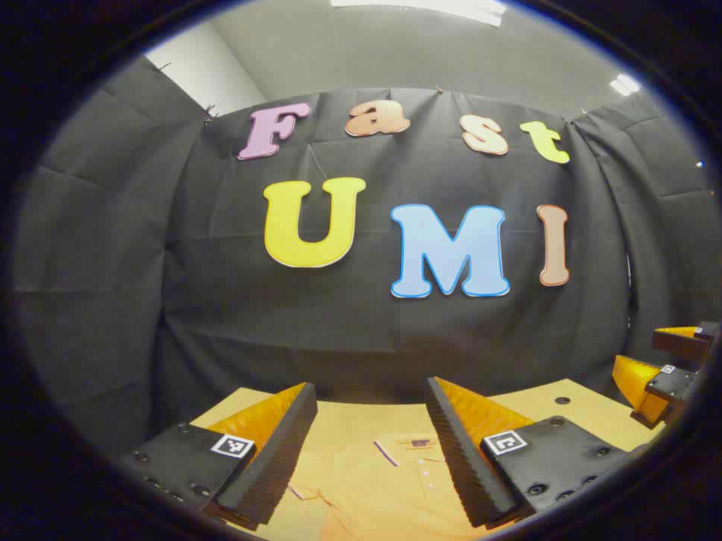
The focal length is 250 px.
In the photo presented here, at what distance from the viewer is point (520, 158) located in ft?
1.55

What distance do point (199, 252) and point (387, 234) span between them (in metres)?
0.46

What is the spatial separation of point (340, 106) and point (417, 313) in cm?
63.7

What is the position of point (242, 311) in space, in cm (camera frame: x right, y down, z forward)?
(-26.8, 10.3, 48.9)

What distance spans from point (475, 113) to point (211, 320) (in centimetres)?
94.7

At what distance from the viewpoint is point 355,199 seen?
48.1 centimetres

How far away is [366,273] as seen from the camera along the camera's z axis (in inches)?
18.90

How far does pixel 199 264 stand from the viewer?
1.640ft

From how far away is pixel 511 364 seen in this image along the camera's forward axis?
0.45 metres

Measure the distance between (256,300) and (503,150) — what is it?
0.74 metres

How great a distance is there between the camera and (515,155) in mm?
473

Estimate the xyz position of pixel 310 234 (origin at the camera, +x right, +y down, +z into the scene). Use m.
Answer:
(-0.104, -0.087, 0.488)

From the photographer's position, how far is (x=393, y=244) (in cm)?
48.0

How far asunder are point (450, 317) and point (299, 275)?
326 mm

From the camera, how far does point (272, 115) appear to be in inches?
20.36

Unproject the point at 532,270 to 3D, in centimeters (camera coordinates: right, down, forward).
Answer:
(39.7, -0.4, 45.5)

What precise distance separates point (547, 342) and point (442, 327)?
313mm

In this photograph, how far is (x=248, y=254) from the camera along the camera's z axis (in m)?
0.50
